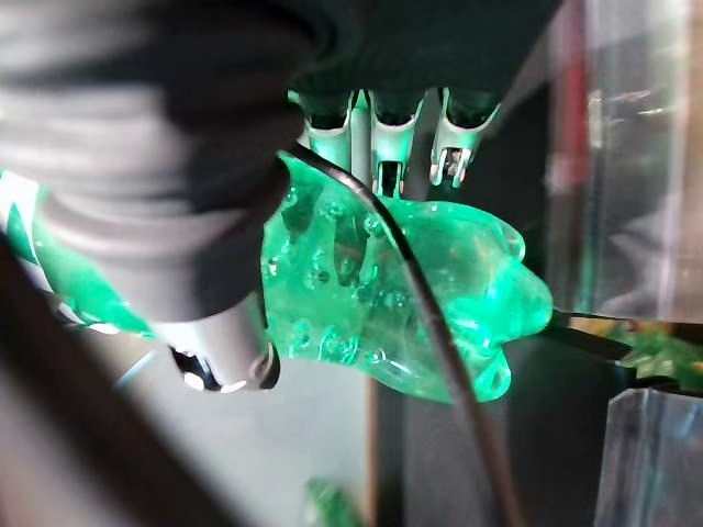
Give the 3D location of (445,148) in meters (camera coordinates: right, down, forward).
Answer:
(0.045, -0.054, 0.143)

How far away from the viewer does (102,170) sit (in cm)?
5.0

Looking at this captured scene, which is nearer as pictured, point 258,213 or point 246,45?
point 246,45

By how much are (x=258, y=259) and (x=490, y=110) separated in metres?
0.103

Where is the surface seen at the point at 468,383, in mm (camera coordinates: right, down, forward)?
(51, 40, 133)

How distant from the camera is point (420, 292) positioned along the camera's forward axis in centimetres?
13.0

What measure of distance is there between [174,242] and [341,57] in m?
0.043

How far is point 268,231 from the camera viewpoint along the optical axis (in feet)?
0.421

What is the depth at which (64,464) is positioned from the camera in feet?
0.689

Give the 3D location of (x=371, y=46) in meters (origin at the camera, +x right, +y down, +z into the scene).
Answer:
(0.006, -0.039, 0.059)

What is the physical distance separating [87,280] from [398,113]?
0.426ft

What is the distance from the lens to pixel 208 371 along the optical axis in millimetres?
89

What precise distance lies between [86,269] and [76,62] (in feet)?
0.364

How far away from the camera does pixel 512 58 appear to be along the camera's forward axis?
6.7cm

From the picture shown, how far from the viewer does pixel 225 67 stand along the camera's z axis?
4.7cm

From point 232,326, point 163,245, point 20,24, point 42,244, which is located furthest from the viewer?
point 42,244

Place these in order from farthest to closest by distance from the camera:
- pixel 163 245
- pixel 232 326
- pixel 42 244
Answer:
pixel 42 244, pixel 232 326, pixel 163 245

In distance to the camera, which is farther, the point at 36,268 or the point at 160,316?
the point at 36,268

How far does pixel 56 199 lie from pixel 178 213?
0.022m

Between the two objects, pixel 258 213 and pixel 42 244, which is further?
pixel 42 244

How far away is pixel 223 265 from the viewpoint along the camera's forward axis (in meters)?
0.069

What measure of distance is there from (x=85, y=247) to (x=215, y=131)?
0.033m

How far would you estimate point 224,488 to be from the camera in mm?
285
